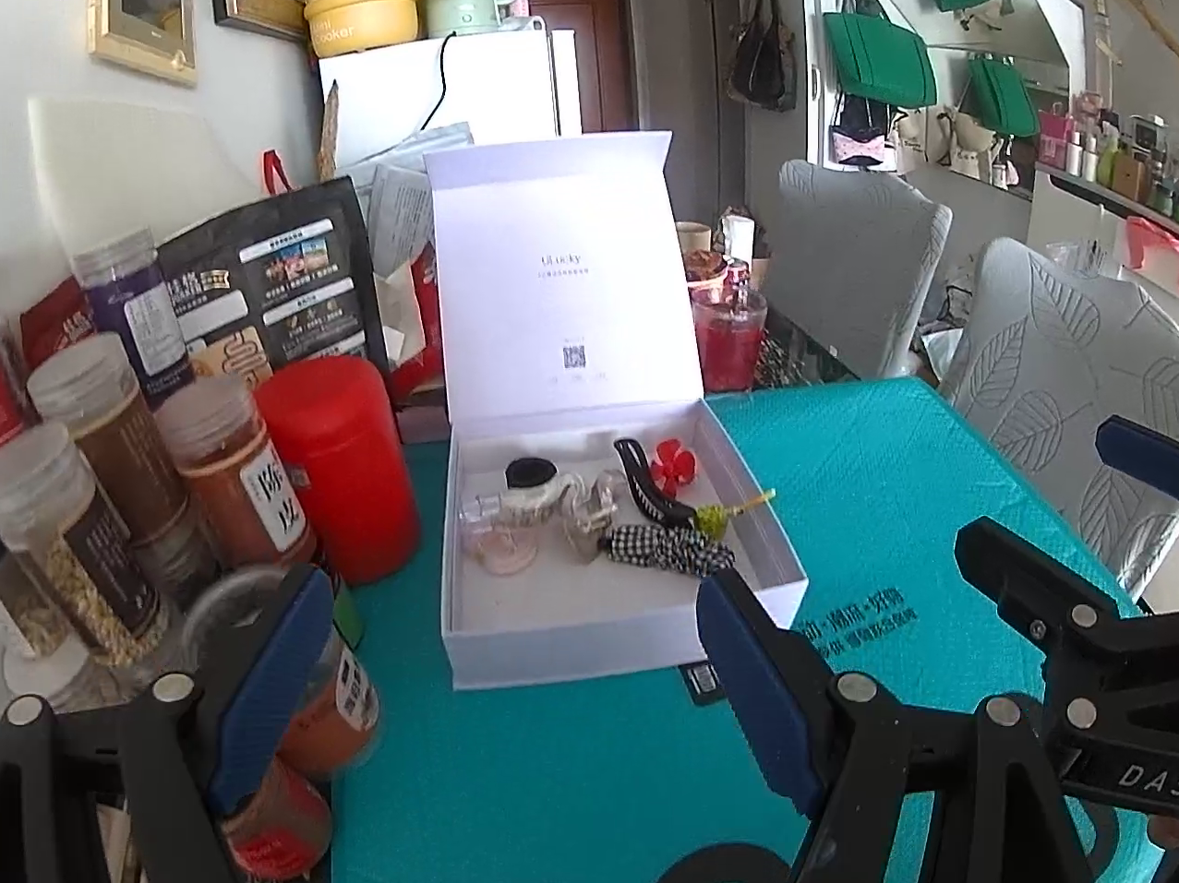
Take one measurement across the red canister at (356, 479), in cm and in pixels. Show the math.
True size: about 16.7 cm
Opposite edges: (305, 360), (396, 570)
Size in the image = sqrt((396 - 305)^2 + (570 - 360)^2) = 229 px
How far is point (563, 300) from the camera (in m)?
0.48
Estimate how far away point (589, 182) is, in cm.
49.2
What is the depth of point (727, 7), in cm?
227.9
